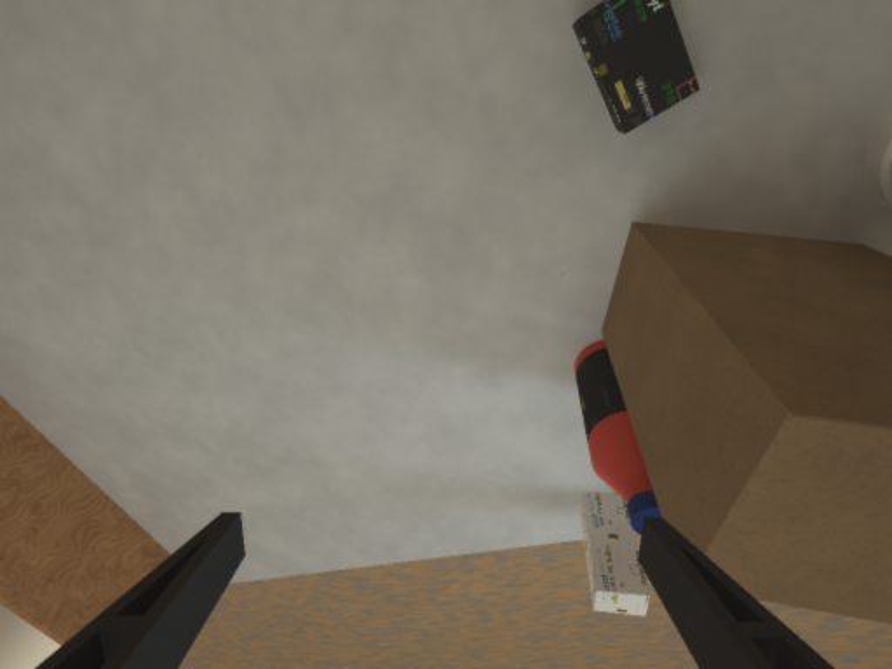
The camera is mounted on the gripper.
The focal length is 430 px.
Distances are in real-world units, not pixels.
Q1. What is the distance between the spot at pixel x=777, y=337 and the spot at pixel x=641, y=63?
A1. 19.5 centimeters.

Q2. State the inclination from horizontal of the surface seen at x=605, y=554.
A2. 90°.

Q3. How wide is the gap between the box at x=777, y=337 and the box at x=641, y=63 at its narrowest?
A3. 7.2 centimeters.

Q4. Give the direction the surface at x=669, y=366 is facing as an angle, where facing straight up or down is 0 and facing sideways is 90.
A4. 90°.

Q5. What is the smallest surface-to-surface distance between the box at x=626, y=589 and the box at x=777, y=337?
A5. 21.2 centimeters.

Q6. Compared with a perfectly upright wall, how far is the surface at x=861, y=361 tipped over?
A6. 0°.

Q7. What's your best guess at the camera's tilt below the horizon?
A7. 59°.

